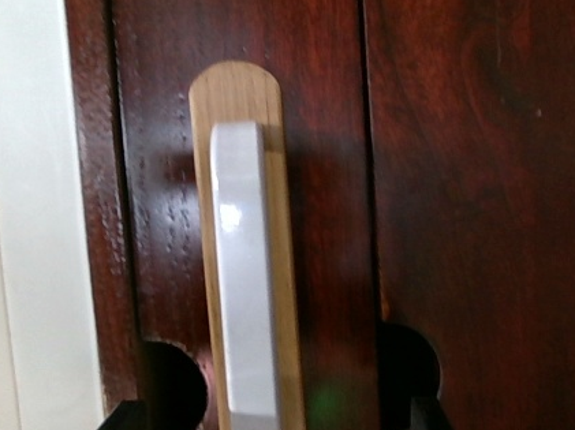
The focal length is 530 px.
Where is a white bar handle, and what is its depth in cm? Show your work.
Pixel: (247, 335)
Edge pixels: (223, 332), (275, 328)
Apparent span = sqrt((275 - 223)^2 + (332 - 328)^2) = 52 px
Actual span ≈ 1.4 cm
Depth = focal length * actual span / apparent span = 530 * 1.4 / 52 = 14.3 cm
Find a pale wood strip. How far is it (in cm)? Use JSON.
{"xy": [238, 94], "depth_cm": 16.5}
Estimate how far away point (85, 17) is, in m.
0.163
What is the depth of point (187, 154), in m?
0.169
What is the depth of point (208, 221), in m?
0.167
